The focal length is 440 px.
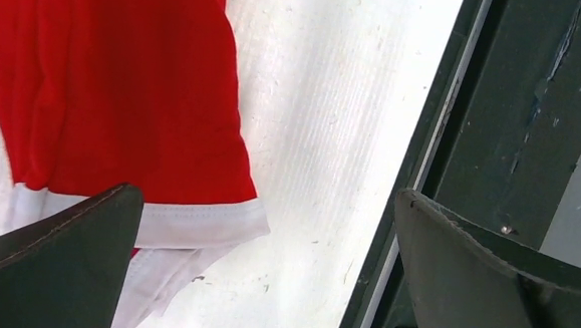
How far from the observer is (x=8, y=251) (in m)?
0.09

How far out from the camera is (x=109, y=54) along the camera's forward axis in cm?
16.8

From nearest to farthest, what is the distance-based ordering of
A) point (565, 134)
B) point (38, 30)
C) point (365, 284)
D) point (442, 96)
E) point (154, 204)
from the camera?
1. point (38, 30)
2. point (154, 204)
3. point (442, 96)
4. point (365, 284)
5. point (565, 134)

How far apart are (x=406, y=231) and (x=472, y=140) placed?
0.18m

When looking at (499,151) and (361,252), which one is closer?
(361,252)

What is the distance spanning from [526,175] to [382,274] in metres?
0.13

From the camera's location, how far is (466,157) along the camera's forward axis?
297mm

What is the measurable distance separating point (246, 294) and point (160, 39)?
152mm

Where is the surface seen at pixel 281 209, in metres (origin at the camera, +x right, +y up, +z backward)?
(-0.005, -0.025, -0.246)

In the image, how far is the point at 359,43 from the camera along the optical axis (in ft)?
0.77

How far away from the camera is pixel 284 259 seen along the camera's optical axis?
0.26 m

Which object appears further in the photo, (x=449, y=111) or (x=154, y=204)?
(x=449, y=111)

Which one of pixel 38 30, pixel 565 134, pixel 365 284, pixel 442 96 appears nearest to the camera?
pixel 38 30

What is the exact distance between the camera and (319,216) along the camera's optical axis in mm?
259

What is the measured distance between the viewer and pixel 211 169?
0.20 m

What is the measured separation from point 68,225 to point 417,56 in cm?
21.3

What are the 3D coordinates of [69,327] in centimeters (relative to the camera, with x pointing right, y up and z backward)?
(-5.2, -3.8, -10.2)

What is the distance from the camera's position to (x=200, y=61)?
181 millimetres

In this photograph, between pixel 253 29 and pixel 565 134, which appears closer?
pixel 253 29

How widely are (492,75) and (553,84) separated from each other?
0.190ft

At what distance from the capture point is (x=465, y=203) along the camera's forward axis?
30.8cm

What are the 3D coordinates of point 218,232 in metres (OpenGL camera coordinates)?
(-0.034, -0.032, -0.205)

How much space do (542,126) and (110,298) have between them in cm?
30.8
